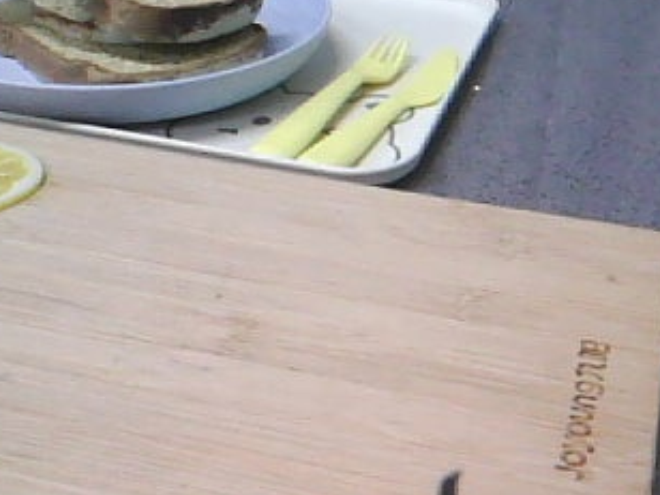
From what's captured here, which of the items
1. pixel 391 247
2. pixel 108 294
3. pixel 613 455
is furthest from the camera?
pixel 391 247

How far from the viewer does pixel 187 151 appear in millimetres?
486

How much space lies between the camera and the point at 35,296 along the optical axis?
1.257ft

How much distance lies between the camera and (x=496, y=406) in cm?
33.1

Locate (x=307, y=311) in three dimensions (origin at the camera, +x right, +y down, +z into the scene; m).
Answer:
(-0.008, 0.023, 0.376)

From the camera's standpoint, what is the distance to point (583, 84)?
598mm

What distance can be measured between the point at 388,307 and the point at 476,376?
0.048 metres

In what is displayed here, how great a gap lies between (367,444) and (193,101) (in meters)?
0.249

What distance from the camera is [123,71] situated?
0.525 m

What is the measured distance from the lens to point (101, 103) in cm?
50.5

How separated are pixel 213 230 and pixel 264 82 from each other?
141 millimetres

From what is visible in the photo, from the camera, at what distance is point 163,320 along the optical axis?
0.371 meters

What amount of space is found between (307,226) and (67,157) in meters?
0.119

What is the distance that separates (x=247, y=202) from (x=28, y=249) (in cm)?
8.8

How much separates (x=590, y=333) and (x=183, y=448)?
0.147m

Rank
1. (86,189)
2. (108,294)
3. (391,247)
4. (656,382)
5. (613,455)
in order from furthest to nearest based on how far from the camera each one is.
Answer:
(86,189) → (391,247) → (108,294) → (656,382) → (613,455)

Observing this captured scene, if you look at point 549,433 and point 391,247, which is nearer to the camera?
point 549,433

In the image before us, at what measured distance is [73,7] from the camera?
0.528 m

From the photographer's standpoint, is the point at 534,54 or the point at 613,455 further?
the point at 534,54

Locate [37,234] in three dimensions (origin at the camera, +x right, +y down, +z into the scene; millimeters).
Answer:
(-112, -4, 418)

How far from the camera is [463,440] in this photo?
31.7 cm

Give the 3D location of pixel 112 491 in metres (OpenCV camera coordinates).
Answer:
(-0.062, 0.070, 0.302)

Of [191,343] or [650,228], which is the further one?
[650,228]
